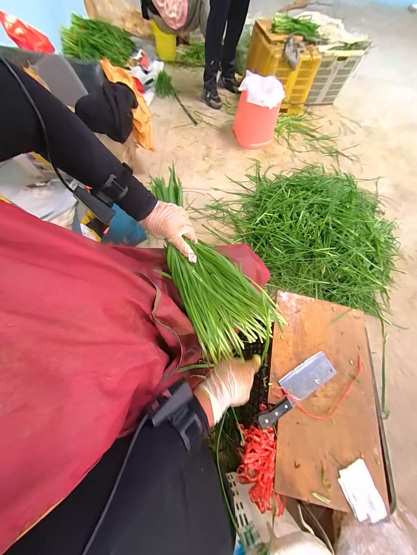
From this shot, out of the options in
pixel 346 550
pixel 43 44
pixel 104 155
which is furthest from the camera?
pixel 43 44

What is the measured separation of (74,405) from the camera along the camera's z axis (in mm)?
168

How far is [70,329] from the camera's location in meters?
0.164

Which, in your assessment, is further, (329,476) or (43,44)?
(43,44)

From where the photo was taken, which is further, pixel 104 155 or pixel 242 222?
pixel 242 222

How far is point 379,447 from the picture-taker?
468 mm

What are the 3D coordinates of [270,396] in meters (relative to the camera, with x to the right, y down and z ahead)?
(0.168, 0.326, 0.486)

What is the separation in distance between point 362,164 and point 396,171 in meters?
0.235

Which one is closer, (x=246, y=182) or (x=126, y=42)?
(x=246, y=182)

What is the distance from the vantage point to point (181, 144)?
132.9cm

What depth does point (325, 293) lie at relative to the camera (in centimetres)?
90.5

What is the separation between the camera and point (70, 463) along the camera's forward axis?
6.09 inches

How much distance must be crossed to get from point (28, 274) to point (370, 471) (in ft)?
2.603

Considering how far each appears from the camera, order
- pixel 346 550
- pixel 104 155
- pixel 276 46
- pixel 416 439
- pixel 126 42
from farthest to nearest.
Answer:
pixel 126 42
pixel 276 46
pixel 416 439
pixel 346 550
pixel 104 155

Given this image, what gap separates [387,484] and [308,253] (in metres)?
0.789

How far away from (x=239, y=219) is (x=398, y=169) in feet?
4.411

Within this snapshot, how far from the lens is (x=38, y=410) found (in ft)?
0.470

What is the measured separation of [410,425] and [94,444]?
119.8 cm

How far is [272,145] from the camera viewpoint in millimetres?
1377

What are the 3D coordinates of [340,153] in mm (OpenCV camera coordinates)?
(1026, -965, 1388)

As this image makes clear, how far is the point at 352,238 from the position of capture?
2.973 feet

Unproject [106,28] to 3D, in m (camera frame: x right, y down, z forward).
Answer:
(-0.836, -2.038, 1.457)

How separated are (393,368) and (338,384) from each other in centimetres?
59.6
